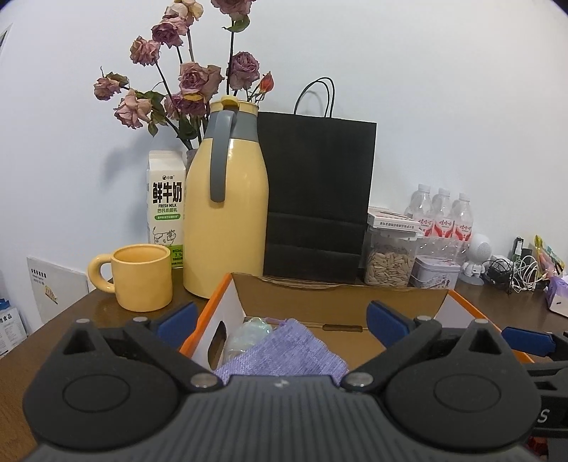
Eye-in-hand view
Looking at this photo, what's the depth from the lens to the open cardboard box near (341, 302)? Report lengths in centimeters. 34.6 cm
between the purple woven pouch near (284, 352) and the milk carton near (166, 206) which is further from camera the milk carton
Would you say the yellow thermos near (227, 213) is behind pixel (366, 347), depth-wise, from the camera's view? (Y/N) Y
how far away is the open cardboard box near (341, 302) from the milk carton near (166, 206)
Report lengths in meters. 0.356 m
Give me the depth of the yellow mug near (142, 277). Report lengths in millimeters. 325 mm
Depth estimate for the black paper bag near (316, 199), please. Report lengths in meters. 0.507 m
